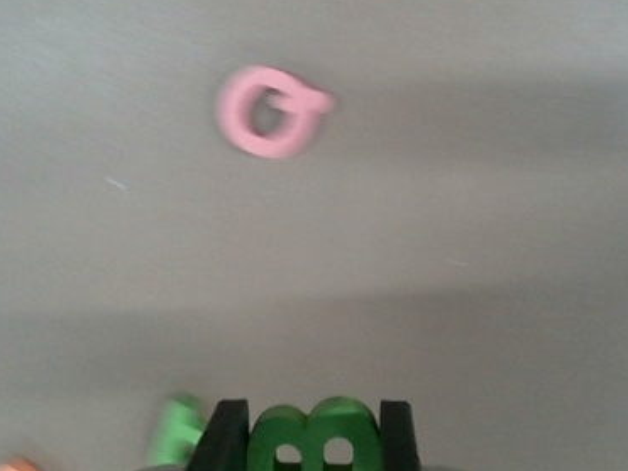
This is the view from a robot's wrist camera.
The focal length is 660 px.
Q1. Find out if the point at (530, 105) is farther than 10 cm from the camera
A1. yes

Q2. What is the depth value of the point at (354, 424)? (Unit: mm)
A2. 151 mm

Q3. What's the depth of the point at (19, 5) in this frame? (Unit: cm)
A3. 24 cm

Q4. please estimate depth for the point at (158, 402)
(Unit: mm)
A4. 277 mm

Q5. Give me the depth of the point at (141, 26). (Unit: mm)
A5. 241 mm

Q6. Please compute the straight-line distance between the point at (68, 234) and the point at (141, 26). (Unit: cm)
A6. 8 cm

